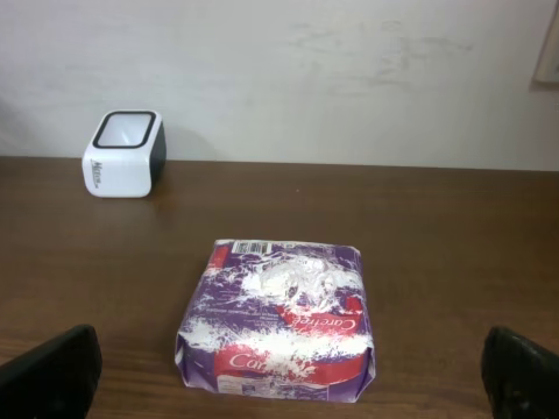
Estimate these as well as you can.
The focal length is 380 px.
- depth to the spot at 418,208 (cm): 50
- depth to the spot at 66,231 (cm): 45
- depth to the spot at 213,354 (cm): 24
